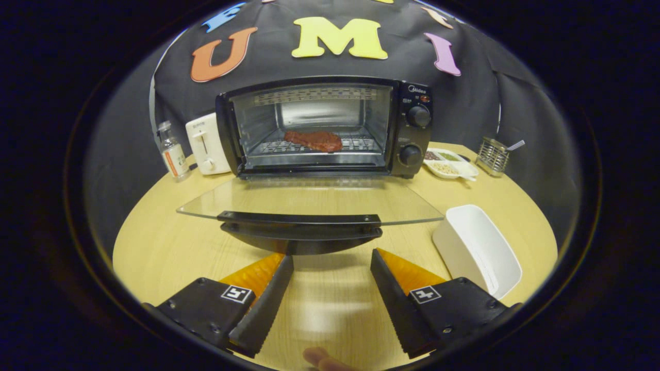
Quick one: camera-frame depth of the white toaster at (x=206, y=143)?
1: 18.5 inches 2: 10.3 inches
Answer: 2
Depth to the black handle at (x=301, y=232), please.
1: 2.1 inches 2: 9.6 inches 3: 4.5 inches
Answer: 3
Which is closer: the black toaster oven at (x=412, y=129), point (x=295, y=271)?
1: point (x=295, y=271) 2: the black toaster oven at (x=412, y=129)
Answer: 1
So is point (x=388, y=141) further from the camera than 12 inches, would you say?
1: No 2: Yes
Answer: 1
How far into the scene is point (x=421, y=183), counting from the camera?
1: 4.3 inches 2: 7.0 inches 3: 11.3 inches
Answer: 3
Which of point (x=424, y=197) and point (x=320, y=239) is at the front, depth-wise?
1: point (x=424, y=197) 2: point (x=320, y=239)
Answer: 2
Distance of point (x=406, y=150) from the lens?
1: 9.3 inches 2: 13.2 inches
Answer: 1
